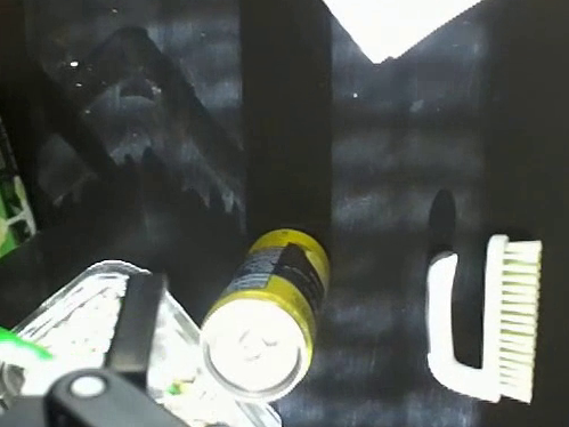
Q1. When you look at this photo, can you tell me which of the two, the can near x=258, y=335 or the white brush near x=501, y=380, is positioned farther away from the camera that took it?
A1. The white brush

